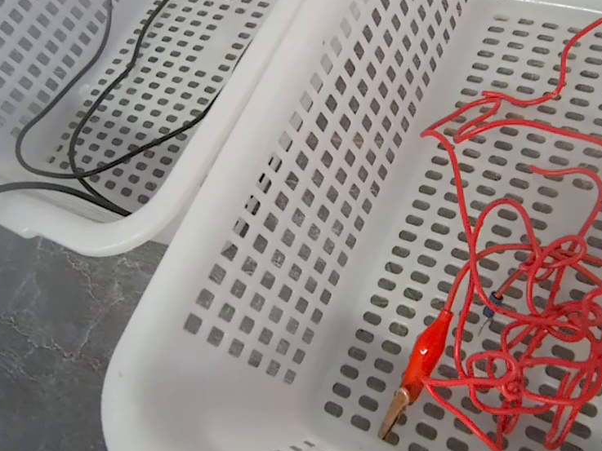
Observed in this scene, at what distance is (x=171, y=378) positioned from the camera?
0.718ft

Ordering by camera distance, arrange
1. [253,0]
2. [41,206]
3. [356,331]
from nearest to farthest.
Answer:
[41,206] < [356,331] < [253,0]

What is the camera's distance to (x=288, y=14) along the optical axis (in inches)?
10.16

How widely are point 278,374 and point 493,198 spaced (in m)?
0.143

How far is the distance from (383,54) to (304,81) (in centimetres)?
6.2

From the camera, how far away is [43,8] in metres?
0.423

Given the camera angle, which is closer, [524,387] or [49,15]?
[524,387]

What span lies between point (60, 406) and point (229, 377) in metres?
0.154

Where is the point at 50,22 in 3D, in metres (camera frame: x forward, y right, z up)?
(0.428, -0.177, 0.137)

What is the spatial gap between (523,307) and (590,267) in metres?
0.039

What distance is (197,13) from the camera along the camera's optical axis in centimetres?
43.8

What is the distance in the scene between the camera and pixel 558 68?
31.0 centimetres

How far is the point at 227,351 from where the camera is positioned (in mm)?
242

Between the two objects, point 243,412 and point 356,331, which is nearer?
point 243,412

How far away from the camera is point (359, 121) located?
28.3cm

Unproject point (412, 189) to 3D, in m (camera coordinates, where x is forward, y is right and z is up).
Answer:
(0.310, 0.066, 0.019)

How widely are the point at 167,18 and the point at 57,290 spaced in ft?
0.686

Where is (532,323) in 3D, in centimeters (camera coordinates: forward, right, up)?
(25.3, 11.3, -4.4)

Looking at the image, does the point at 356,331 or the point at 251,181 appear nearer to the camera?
the point at 251,181

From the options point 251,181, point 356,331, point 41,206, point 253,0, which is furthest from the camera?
point 253,0

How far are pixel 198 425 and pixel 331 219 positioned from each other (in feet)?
0.362

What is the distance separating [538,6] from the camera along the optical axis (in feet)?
1.077

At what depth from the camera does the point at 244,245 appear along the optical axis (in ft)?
0.785
